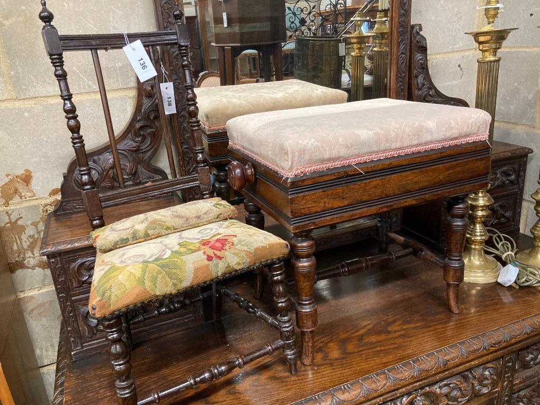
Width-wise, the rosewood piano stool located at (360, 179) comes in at 0.48m.
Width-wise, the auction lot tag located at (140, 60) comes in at 0.04m.
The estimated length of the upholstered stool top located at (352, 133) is 0.47m.
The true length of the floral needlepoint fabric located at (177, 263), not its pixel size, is 0.33m.
